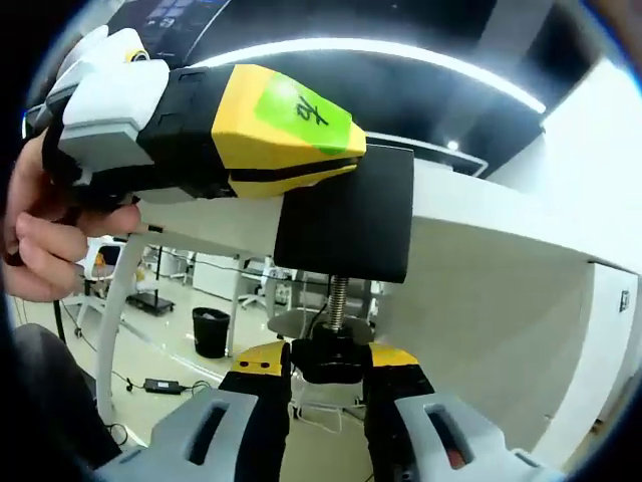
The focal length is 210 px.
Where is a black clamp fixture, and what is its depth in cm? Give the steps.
Position in the image: (346, 215)
Endpoints: (275, 259), (406, 268)
Size in pixels = √((406 − 275)² + (268 − 259)²) = 131 px
Actual size ≈ 4.8 cm
Distance = focal length × actual size ÷ size in pixels = 210 × 4.8 ÷ 131 = 7.7 cm
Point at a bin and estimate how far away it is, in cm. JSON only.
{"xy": [213, 331], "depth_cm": 102.2}
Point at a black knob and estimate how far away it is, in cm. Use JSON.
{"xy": [329, 356], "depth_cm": 8.6}
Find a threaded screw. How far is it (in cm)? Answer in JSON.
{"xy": [336, 299], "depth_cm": 9.5}
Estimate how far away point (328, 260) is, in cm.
7.5
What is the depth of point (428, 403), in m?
0.049
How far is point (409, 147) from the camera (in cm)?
290.8
